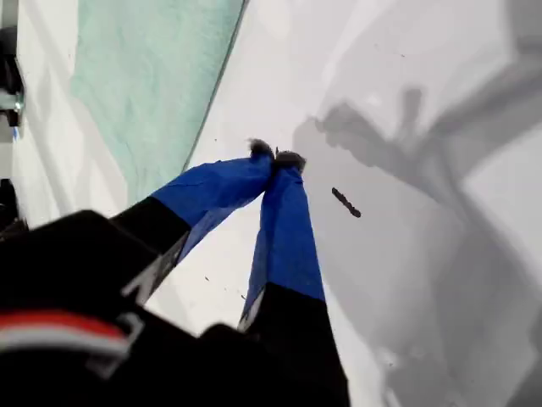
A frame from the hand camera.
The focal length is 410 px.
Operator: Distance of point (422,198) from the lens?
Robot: 5.5 in
